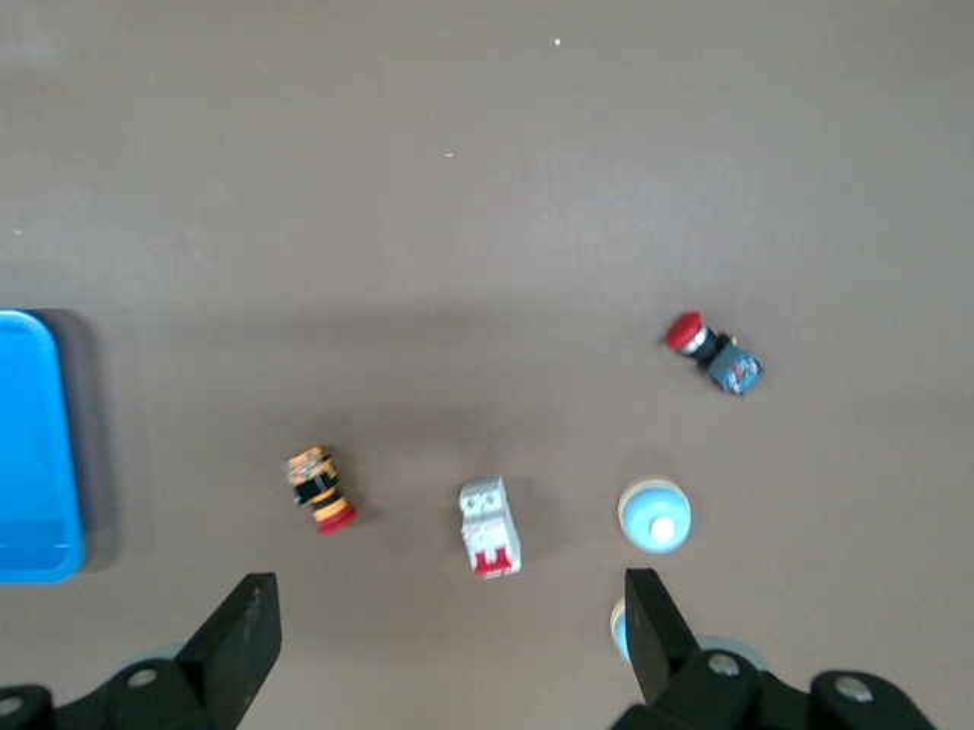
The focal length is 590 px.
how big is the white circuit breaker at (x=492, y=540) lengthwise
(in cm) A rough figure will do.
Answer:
approximately 8 cm
